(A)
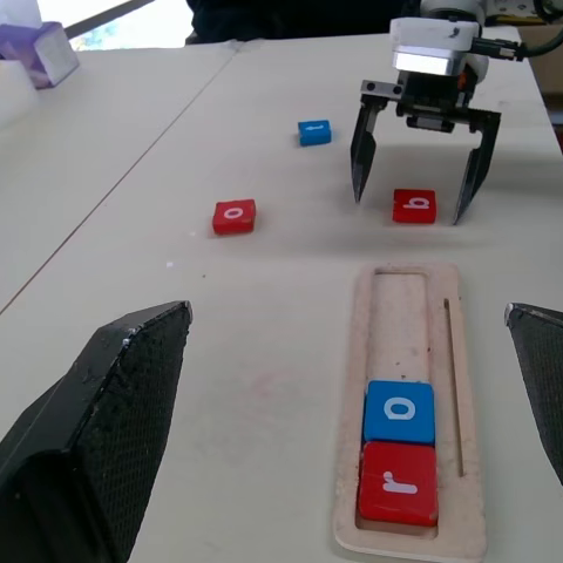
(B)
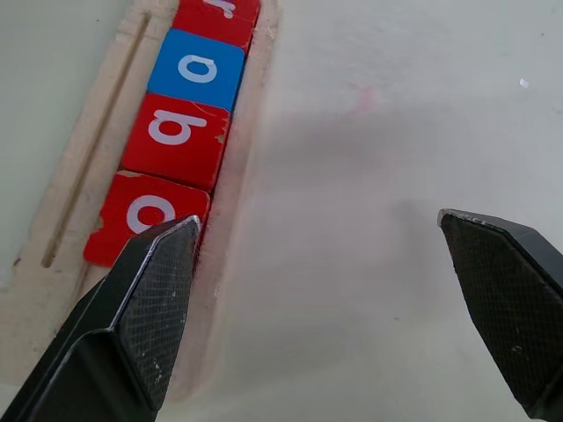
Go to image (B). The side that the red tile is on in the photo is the left.
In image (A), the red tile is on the right.
